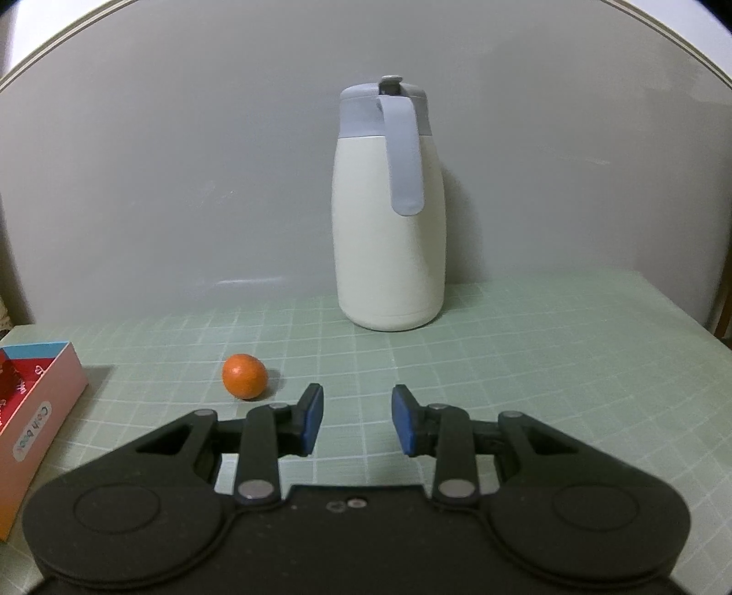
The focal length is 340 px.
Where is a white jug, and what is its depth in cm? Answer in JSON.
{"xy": [390, 230], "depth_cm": 32.0}
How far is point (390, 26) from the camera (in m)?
0.331
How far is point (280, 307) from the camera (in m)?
0.446
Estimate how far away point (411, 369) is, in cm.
31.5
